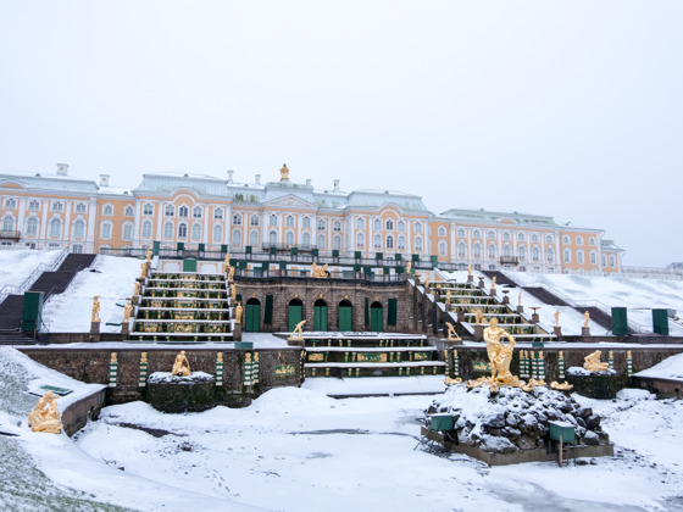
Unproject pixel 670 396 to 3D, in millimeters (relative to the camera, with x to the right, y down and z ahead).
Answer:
(15161, 6497, 22894)

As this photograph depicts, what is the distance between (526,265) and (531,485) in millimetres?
64798

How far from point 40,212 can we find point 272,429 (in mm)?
56680

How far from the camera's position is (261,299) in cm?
3418

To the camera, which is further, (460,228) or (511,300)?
(460,228)

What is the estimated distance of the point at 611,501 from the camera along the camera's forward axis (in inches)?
420

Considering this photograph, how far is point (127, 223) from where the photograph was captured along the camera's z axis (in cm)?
6260

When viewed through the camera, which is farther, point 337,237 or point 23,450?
point 337,237

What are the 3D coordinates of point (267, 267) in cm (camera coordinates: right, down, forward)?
(-529, 83, 3578)

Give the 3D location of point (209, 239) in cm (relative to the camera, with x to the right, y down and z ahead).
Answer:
(-1614, -201, 6083)

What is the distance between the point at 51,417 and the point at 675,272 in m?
68.1

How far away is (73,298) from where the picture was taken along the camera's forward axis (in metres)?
29.6

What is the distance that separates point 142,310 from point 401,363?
1438cm

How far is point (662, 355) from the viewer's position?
2612 centimetres

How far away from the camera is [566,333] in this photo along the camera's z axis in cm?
3107

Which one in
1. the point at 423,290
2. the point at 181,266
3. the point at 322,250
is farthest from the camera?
the point at 322,250

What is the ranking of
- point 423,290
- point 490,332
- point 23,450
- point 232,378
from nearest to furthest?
point 23,450
point 490,332
point 232,378
point 423,290

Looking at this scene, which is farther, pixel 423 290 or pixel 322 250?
pixel 322 250

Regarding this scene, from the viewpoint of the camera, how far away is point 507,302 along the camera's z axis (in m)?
34.3

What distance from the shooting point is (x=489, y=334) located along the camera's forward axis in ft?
51.7

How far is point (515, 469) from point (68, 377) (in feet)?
53.3

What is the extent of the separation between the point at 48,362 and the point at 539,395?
17.8m

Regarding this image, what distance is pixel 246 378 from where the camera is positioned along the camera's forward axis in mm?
20801
